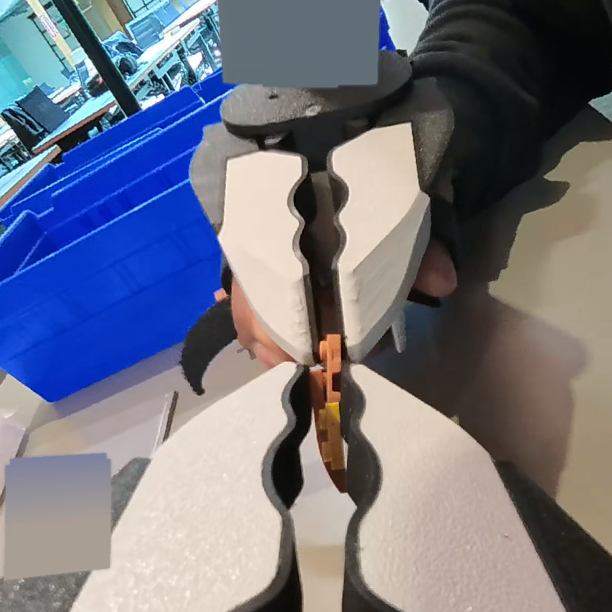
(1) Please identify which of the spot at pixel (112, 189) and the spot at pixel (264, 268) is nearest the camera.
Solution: The spot at pixel (264, 268)
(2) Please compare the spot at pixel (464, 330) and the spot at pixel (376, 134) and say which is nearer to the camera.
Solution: The spot at pixel (376, 134)
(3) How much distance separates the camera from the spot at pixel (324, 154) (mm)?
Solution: 212 millimetres
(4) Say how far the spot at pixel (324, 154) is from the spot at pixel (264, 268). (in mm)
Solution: 77 millimetres
